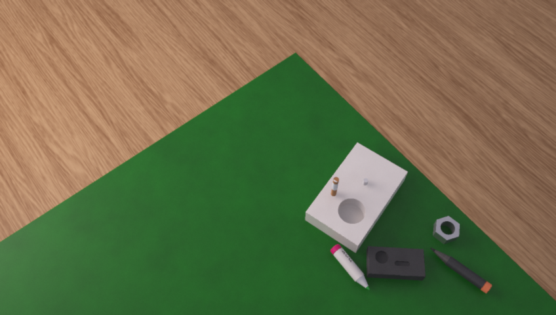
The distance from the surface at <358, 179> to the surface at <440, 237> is 16.8 cm.
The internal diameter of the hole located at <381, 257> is 2.2 cm.
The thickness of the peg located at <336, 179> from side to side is 1.0 cm.
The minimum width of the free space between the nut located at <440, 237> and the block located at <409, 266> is 3.9 cm.
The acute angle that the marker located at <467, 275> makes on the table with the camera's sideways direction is 40°.
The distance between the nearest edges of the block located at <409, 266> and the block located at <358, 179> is 1.2 cm.
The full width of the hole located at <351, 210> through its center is 4.6 cm.
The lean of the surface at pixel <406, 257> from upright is 89°.
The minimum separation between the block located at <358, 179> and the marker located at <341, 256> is 0.7 cm.
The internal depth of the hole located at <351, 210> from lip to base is 2.5 cm.
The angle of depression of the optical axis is 61°.
